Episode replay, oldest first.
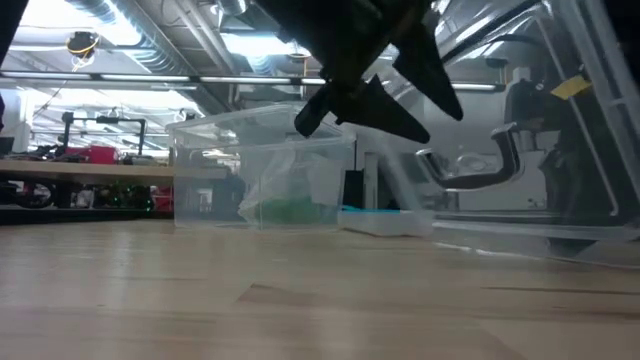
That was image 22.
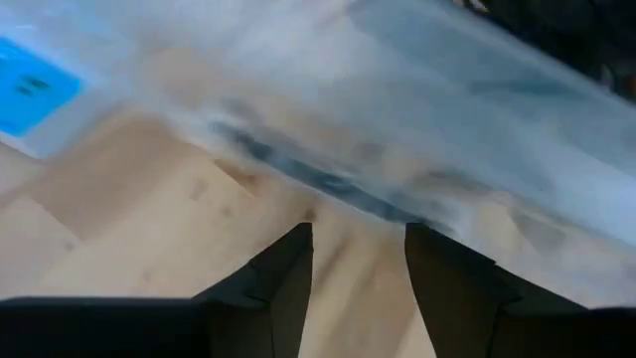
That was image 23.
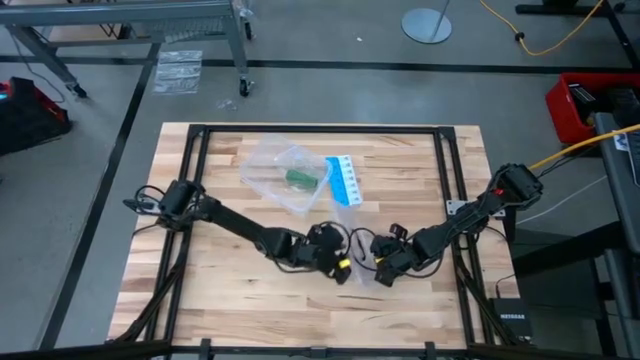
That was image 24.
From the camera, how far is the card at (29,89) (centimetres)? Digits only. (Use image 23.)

16.2

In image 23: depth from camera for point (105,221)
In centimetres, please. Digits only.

17.4

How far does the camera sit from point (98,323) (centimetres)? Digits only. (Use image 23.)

3.5

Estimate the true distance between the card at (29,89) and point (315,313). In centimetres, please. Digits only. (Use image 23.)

19.3

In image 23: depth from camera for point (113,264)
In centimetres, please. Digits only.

16.6

